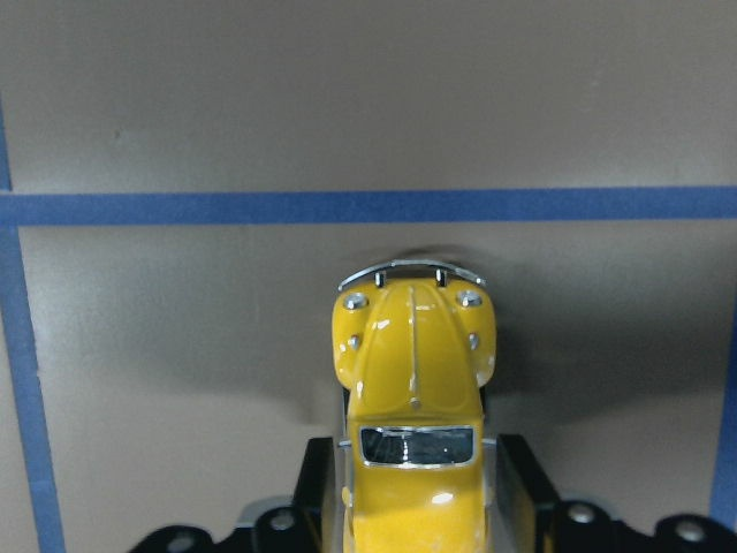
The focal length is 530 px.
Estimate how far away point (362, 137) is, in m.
0.164
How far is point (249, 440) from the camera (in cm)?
18.6
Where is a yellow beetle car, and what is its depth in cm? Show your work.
Position in the image: (412, 319)
Endpoints: (347, 406), (481, 406)
Size in pixels = 481 - 347 = 134 px
True size ~ 3.6 cm
Depth = focal length * true size / size in pixels = 530 * 3.6 / 134 = 14.2 cm
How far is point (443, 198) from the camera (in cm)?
16.7
